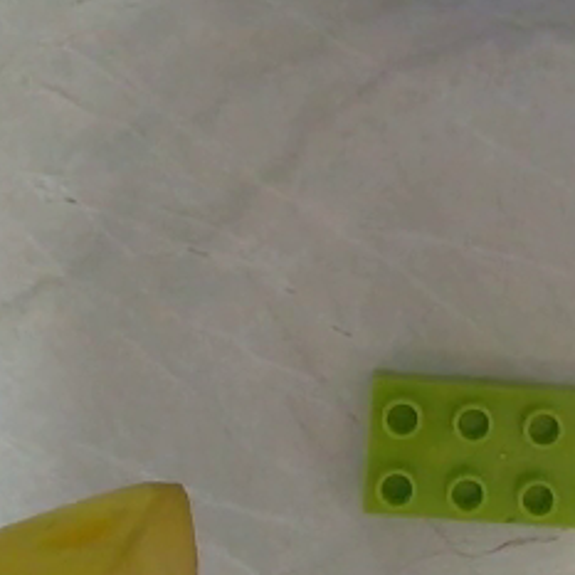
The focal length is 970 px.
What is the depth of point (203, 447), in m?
0.229
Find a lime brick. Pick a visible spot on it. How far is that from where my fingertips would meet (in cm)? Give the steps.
Where the fingertips would meet: at (426, 537), depth ≈ 9.3 cm
Lime brick: at (462, 450), depth ≈ 22.0 cm
Ahead = object depth - fingertip depth = 22.0 - 9.3 = 12.7 cm
Right of the fingertips ≈ 0.9 cm
Down from the fingertips ≈ 2.8 cm
Total distance = √(ahead² + right² + down²) = √(12.7² + 0.9² + 2.8²) = 13.0 cm
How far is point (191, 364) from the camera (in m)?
0.229
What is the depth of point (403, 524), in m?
0.231
